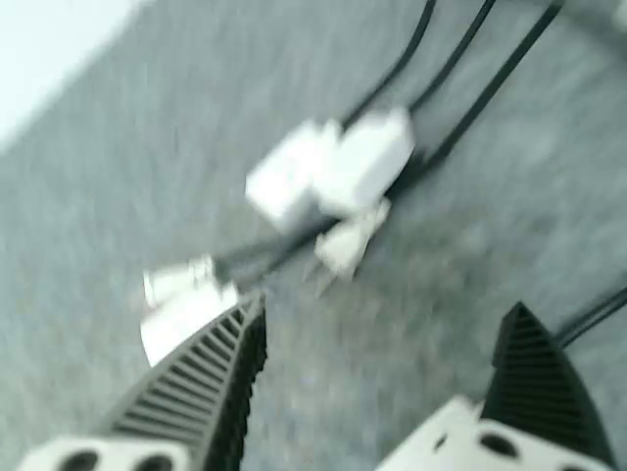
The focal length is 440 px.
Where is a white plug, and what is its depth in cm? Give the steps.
Position in the image: (279, 191)
Edges: (261, 212), (339, 134)
Size in the image = √((339 − 261)² + (212 − 134)²) = 110 px
Physical size ≈ 5.8 cm
Depth = focal length × physical size / size in the image = 440 × 5.8 / 110 = 23.2 cm
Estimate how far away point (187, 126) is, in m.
0.29
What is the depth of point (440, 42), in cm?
24.5
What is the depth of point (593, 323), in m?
0.18
